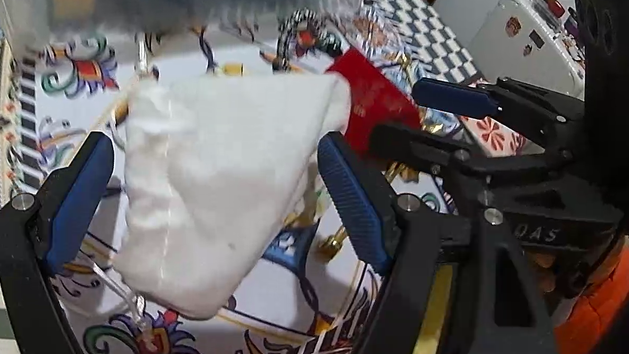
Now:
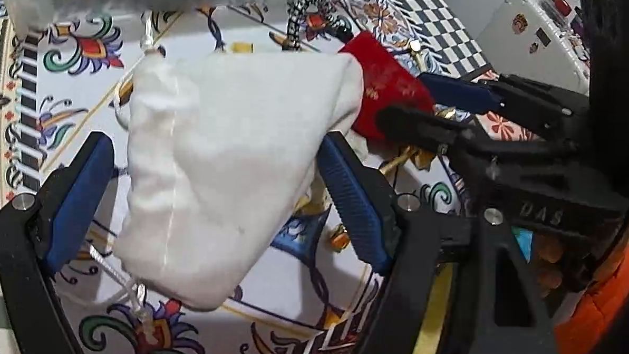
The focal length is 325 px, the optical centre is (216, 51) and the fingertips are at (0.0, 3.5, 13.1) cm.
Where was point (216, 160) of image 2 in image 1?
[208, 179]
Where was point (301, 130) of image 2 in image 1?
[290, 151]
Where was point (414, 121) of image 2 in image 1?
[405, 137]
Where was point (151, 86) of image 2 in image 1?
[145, 110]
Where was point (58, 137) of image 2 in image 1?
[58, 157]
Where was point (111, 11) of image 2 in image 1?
[105, 32]
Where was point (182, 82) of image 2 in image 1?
[175, 105]
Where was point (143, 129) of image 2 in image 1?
[139, 152]
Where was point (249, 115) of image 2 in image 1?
[240, 136]
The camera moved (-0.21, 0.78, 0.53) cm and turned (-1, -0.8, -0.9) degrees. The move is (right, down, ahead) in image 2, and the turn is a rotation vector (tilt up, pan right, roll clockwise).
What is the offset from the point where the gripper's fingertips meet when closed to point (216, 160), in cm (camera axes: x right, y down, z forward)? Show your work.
In image 1: (208, 179)
Lens distortion: too large to triangulate
Depth by eye ≈ 10.4 cm
Right of the camera = (x - centre x) * depth / focal length = (216 - 216) * 10.4 / 325 = 0.0 cm
Down from the camera = (y - centre y) * depth / focal length = (160 - 51) * 10.4 / 325 = 3.5 cm
From the fingertips = (right, down, depth) - fingertips = (0.0, 3.5, 10.4) - (0.0, 3.5, 13.1) = (0.0, 0.0, -2.7) cm
Between the fingers? maybe
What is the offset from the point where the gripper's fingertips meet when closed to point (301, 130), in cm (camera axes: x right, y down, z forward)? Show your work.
In image 1: (290, 151)
Lens distortion: too large to triangulate
Depth by eye ≈ 11.2 cm
Right of the camera ≈ 3.0 cm
Down from the camera ≈ 2.9 cm
From the fingertips = (right, down, depth) - fingertips = (3.0, 2.9, 11.2) - (0.0, 3.5, 13.1) = (3.0, -0.6, -1.9) cm
Between the fingers? maybe
